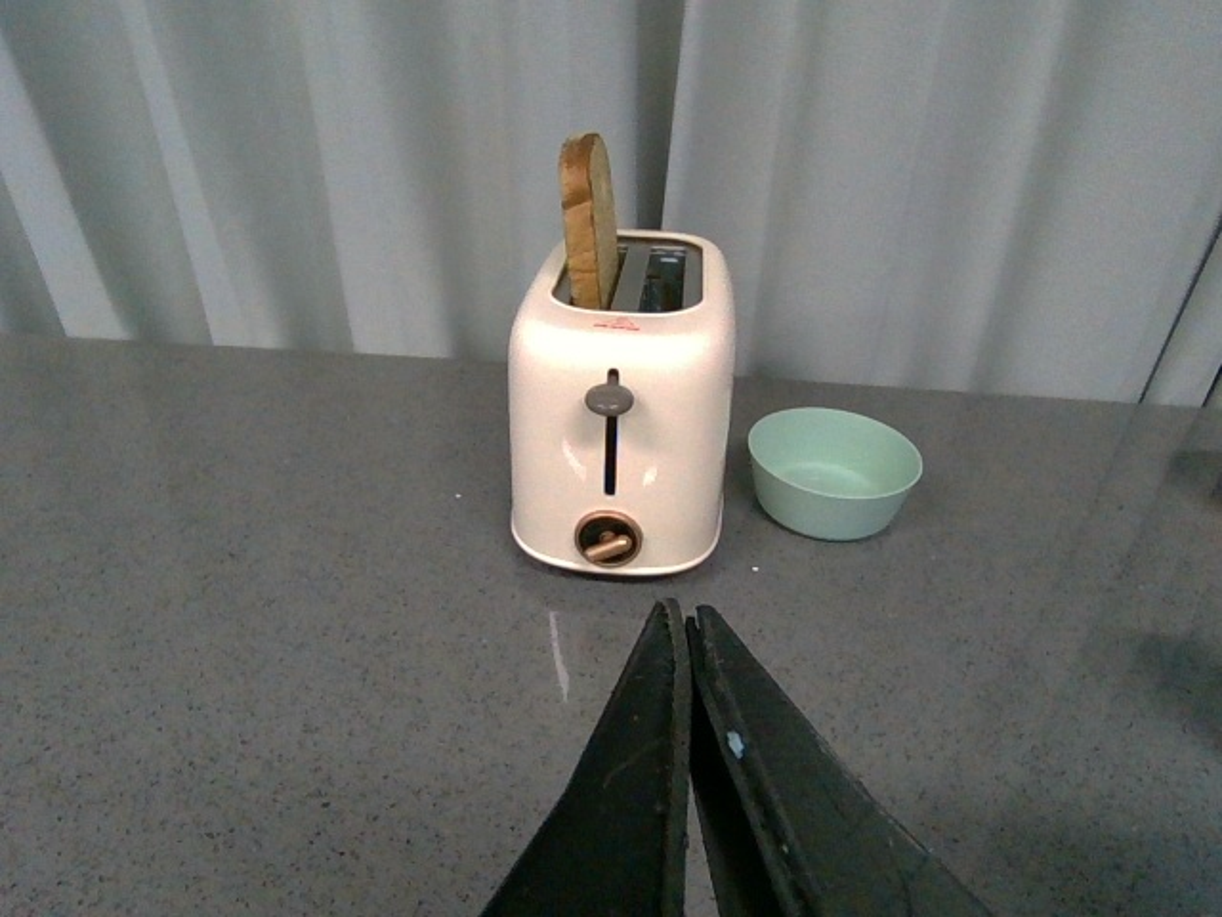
Operator: Before the grasp: does the green bowl fit within a 70mm grip aperture? True or false?
Robot: false
Operator: Checking: how far is the brown slice located at (590, 220) from the green bowl located at (835, 474), in mm? Tell me briefly.
Robot: 280mm or so.
Operator: camera to the toaster distance pls
Use mm. Answer in a sentence.
Robot: That's 404mm.
